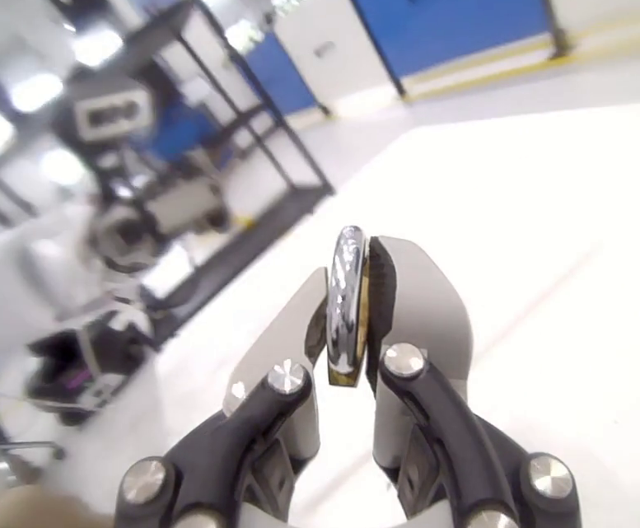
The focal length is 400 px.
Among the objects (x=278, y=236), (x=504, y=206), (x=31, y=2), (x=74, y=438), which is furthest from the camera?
(x=31, y=2)

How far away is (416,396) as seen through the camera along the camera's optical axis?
0.256ft

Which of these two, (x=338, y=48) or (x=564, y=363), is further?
(x=338, y=48)

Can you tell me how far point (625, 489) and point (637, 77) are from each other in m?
1.929

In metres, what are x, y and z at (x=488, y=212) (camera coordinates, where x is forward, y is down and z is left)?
(0.403, -0.054, -0.176)

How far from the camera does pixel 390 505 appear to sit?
0.238 meters

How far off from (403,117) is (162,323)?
214.7 cm

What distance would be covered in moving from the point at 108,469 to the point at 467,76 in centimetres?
288.3

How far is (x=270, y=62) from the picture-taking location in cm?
404.1

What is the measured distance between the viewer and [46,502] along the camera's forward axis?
2.319 ft

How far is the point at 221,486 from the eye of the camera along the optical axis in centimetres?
6.6

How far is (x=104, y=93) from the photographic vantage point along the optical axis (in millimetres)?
308

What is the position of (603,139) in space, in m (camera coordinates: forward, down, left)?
(0.373, -0.127, -0.286)

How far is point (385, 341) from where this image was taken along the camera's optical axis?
94 millimetres

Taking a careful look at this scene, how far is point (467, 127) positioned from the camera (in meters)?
0.583

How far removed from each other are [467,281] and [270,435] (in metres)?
0.302

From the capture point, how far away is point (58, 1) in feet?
11.880

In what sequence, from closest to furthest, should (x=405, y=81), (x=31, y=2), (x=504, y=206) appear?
(x=504, y=206)
(x=405, y=81)
(x=31, y=2)

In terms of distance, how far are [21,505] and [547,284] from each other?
90.1 centimetres

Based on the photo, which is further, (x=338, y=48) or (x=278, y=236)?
(x=338, y=48)

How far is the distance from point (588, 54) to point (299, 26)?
248.4cm

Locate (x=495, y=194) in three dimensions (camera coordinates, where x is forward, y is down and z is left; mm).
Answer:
(420, -75, -191)

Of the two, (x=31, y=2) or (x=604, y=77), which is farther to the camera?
(x=31, y=2)
